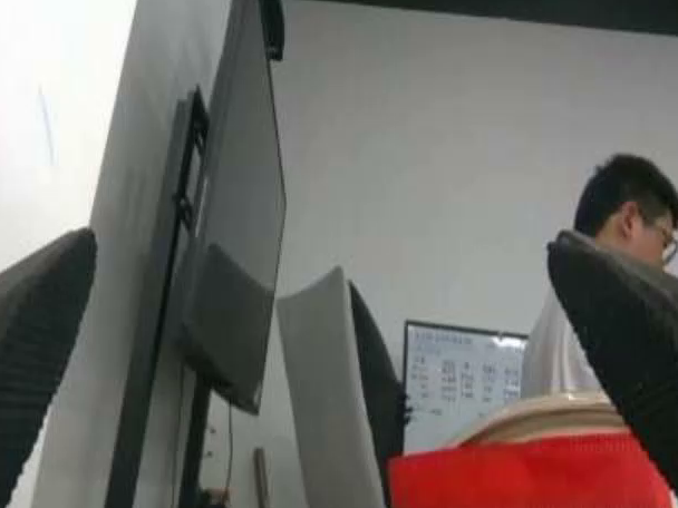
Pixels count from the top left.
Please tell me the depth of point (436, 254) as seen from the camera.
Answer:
304cm
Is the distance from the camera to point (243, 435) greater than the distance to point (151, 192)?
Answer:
Yes
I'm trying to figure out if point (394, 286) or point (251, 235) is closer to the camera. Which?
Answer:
Point (251, 235)
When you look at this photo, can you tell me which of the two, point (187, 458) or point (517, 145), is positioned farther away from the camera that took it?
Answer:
Point (517, 145)
